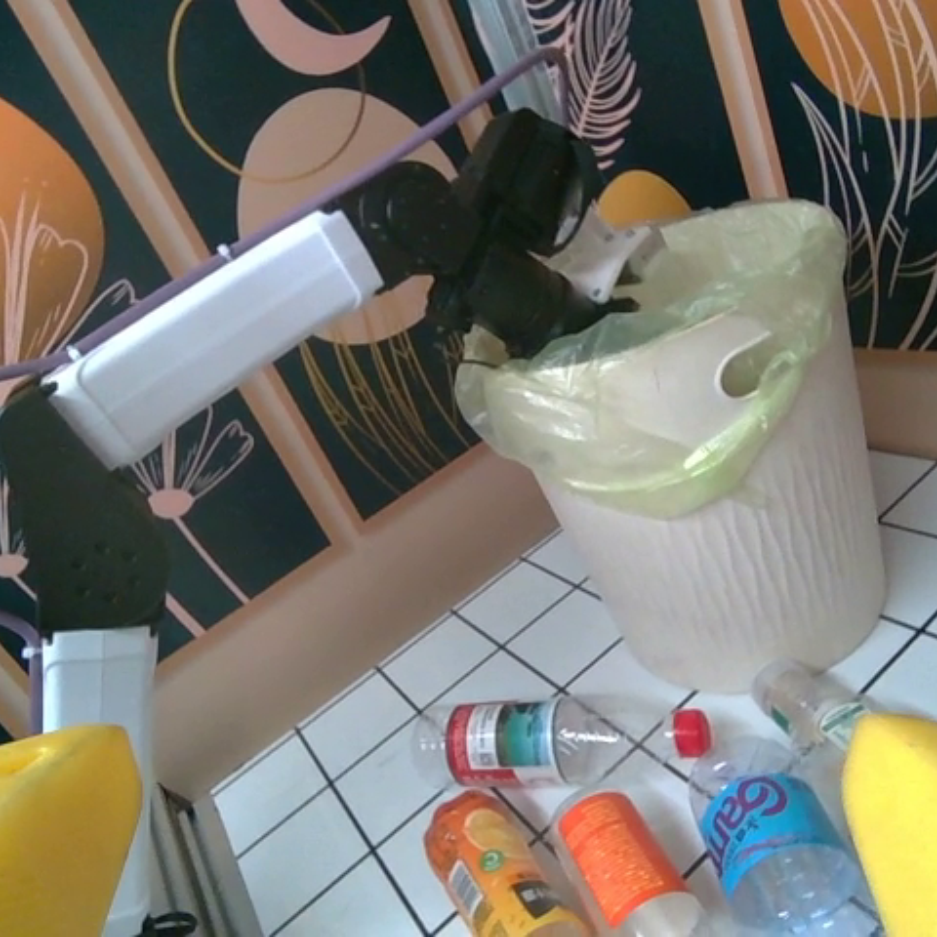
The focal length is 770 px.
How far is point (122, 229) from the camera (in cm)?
69.2
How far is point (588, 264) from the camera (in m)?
0.520
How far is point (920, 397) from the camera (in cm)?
69.5
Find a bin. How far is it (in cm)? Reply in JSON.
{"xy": [727, 508], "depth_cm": 48.6}
